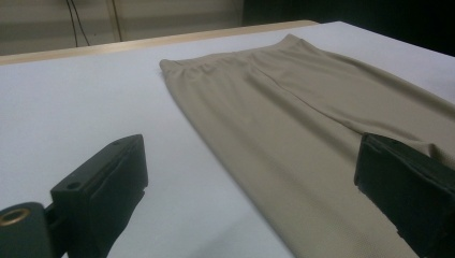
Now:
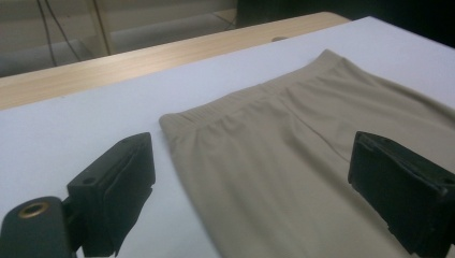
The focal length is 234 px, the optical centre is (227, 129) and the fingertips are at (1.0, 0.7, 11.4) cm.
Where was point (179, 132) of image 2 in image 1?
[171, 68]
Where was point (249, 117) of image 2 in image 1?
[221, 65]
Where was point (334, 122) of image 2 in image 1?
[282, 70]
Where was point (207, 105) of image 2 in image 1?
[193, 59]
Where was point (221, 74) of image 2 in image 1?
[206, 45]
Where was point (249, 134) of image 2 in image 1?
[219, 73]
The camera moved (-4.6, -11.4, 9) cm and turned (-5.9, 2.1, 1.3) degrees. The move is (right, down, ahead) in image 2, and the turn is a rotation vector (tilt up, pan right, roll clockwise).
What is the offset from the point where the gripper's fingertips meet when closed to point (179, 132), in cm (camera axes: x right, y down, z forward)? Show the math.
Match in image 1: (171, 68)
Lens distortion: small
Corrected for the turn = (171, 68) rotated by (5.9, -2.1, -1.3) degrees = (158, 42)
Shift in y = 42 - 132 = -90 px
Pixels from centre = 42 - 129 = -87 px
Depth = (focal length * move down - pixels from centre * move ahead) / shift = (234 * (-11.4) - (-87) * 9) / (-90) = (-2667.6 - (-783)) / (-90) = -1884.6 / (-90) = 20.9 cm
Right of the camera = (x - centre x) * depth / focal length = (179 - 227) * 20.9 / 234 = -4.3 cm
Down from the camera = (y - centre y) * depth / focal length = (132 - 129) * 20.9 / 234 = 0.3 cm
From the fingertips = (right, down, depth) - fingertips = (-4.3, 0.3, 20.9) - (1.0, 0.7, 11.4) = (-5.3, -0.4, 9.5) cm
Between the fingers? no
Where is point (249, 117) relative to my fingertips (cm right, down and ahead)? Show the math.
Match in image 1: (221, 65)
Lens distortion: small
Corrected for the turn = (221, 65) rotated by (5.9, -2.1, -1.3) degrees = (210, 38)
Shift in y = 38 - 117 = -79 px
Pixels from centre = 38 - 129 = -91 px
Depth = (focal length * move down - pixels from centre * move ahead) / shift = (234 * (-11.4) - (-91) * 9) / (-79) = (-2667.6 - (-819)) / (-79) = -1848.6 / (-79) = 23.4 cm
Right of the camera = (x - centre x) * depth / focal length = (249 - 227) * 23.4 / 234 = 2.2 cm
Down from the camera = (y - centre y) * depth / focal length = (117 - 129) * 23.4 / 234 = -1.2 cm
From the fingertips = (right, down, depth) - fingertips = (2.2, -1.2, 23.4) - (1.0, 0.7, 11.4) = (1.2, -1.9, 12.0) cm
Between the fingers? no
